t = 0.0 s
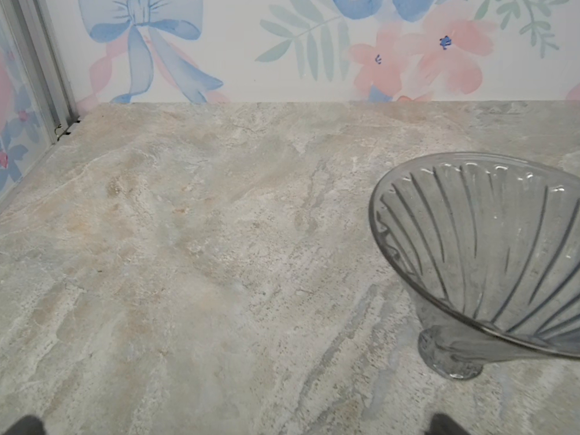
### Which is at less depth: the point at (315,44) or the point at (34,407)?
The point at (34,407).

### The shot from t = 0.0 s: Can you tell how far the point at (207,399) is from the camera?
19.6cm.

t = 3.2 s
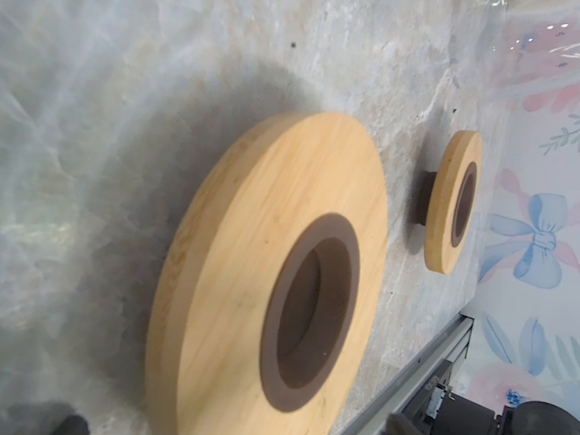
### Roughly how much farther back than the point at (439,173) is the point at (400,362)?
8.0cm.

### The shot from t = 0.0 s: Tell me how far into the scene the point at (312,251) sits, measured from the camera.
27.9cm.

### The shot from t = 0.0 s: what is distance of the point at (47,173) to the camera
34.1cm.

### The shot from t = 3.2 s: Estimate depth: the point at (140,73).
8.6cm.

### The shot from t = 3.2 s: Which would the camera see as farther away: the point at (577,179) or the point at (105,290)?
The point at (577,179).

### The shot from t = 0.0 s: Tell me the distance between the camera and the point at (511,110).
44.9cm.

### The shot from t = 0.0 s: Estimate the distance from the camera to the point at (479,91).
46.7cm.

